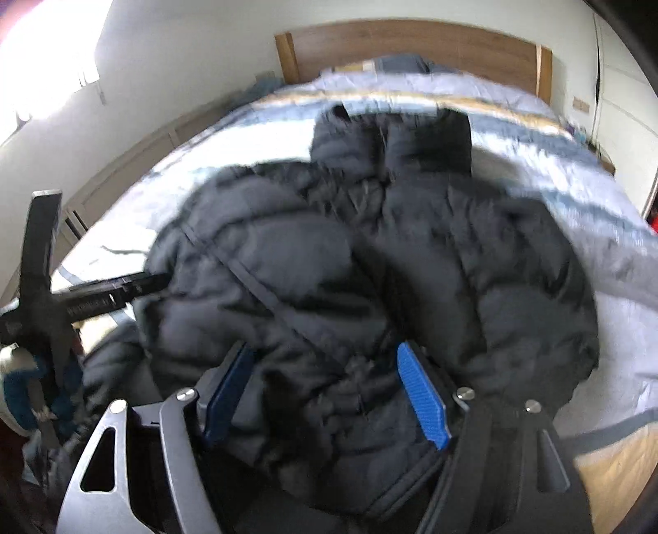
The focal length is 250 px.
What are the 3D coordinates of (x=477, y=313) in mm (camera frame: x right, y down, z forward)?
(91, 22, 131)

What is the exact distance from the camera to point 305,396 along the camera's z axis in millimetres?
114

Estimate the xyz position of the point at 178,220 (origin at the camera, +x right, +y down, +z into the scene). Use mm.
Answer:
(-167, -64, 248)

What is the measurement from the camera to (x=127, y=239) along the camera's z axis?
419mm

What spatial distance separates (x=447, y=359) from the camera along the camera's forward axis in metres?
0.12

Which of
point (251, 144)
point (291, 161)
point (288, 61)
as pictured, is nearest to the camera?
point (291, 161)

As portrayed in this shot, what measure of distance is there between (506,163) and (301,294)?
54.5cm

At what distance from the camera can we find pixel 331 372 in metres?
0.12

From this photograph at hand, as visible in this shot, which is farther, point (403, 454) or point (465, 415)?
point (403, 454)

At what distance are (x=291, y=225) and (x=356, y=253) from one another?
0.05 meters

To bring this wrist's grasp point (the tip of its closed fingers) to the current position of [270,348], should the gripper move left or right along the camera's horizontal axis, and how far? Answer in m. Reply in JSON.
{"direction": "left", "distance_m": 0.030}

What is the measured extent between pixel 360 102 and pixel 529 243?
943mm

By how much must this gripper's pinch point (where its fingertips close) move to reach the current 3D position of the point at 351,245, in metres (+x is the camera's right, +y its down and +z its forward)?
(0.014, -0.055, 0.017)

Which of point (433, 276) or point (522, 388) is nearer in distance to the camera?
point (522, 388)

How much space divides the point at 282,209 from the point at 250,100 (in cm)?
168.2

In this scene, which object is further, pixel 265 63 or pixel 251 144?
pixel 265 63

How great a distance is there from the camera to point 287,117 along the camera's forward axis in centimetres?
79.5

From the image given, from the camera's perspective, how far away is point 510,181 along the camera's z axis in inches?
13.99

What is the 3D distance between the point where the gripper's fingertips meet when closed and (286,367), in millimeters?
24

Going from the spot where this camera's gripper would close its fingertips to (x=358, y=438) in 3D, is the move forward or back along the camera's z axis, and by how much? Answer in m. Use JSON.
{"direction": "back", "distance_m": 0.027}

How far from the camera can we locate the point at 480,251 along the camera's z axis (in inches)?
5.95

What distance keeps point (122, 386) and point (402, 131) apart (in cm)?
49.0

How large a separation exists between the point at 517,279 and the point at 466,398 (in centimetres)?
11.3

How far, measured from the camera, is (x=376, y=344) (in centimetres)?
11.9

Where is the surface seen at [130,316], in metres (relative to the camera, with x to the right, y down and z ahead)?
(-0.277, 0.057, 0.276)

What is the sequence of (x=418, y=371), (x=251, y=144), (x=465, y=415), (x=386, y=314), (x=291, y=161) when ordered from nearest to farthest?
1. (x=465, y=415)
2. (x=418, y=371)
3. (x=386, y=314)
4. (x=291, y=161)
5. (x=251, y=144)

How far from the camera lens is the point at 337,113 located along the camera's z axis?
40.7cm
